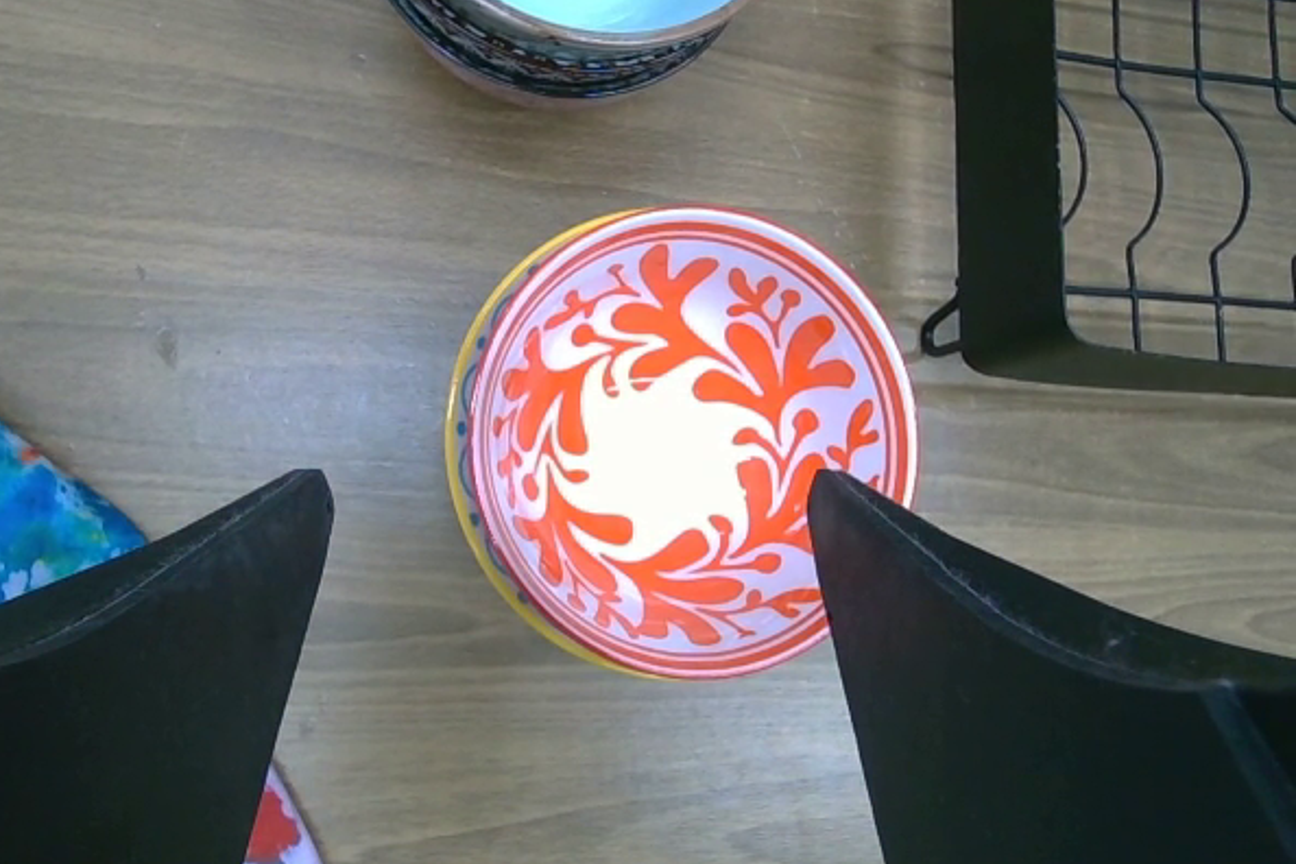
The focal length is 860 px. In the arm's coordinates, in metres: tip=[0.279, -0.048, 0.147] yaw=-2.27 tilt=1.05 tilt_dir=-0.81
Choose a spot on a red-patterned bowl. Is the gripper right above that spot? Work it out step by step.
Red-patterned bowl: pixel (688, 361)
Where the gripper would land: (526, 503)
Gap right in the picture: about 0.049 m
Gap up in the picture: about 0.043 m
Picture right, in the arm's axes = (cos(yaw), sin(yaw)) = (cos(-2.27), sin(-2.27)) = (-0.644, -0.765)
Picture up, in the arm's axes = (-sin(yaw), cos(yaw)) = (0.765, -0.644)
Move = gap right * picture right + gap up * picture up = 0.049 * (-0.644, -0.765) + 0.043 * (0.765, -0.644) = (0.001, -0.065) m
New position = tip + move = (0.279, -0.048) + (0.001, -0.065) = (0.280, -0.113) m
Length of the move = sqrt(0.001^2 + (-0.065)^2) = 0.065 m
Lined up (within 0.02 m)? 0.065 >= 0.02, so no
